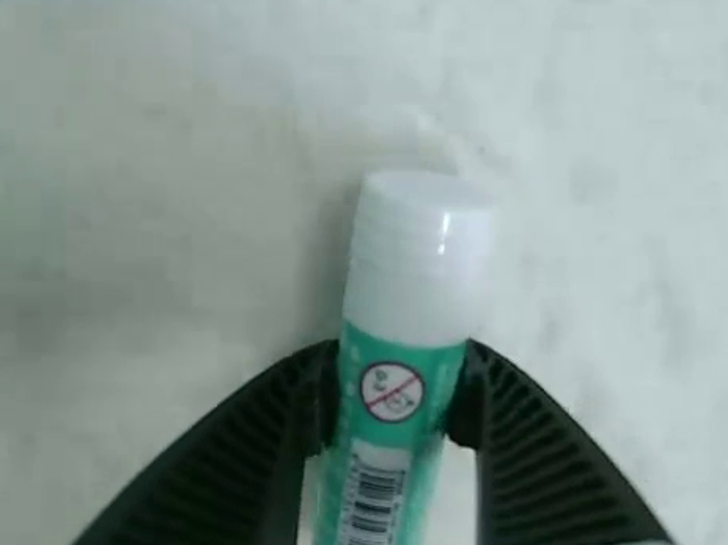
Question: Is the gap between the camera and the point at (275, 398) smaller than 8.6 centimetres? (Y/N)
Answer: N.

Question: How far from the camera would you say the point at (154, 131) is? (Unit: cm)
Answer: Somewhere near 12.8 centimetres.

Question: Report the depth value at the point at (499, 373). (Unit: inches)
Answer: Depth: 4.7 inches.

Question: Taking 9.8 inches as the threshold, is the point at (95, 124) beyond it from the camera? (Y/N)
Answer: N.

